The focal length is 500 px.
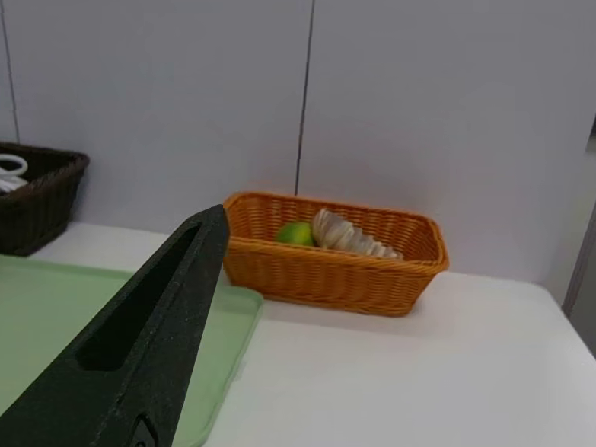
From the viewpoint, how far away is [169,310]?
8.8cm

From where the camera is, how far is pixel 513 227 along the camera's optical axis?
70.6 centimetres

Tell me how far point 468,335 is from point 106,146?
22.15 inches

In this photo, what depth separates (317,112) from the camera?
691 millimetres

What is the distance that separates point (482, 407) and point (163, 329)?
43.5 centimetres

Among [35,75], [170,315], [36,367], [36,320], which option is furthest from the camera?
[35,75]

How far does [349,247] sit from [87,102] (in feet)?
1.371

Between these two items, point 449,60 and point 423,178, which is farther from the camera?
point 423,178

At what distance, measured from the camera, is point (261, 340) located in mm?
520

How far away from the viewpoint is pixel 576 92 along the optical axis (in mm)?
627

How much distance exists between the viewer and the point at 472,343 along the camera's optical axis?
21.31 inches

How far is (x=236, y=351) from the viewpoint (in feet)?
1.635

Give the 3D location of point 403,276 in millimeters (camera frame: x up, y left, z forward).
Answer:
(-60, -120, 551)

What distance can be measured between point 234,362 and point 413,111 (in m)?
0.408

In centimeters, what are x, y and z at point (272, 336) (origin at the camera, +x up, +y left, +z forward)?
(-12.1, 2.5, 53.0)

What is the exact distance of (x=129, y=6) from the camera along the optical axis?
2.233 ft

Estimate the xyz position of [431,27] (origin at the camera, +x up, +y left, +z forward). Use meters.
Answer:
(0.254, -0.174, 0.629)

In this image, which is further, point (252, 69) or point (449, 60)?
point (252, 69)

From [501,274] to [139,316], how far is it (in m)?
0.735

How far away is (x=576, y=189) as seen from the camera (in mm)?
674

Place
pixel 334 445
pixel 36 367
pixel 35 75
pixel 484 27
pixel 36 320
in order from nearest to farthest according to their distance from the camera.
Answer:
pixel 334 445 → pixel 36 367 → pixel 36 320 → pixel 484 27 → pixel 35 75

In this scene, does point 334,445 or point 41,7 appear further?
point 41,7

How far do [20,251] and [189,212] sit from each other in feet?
0.708
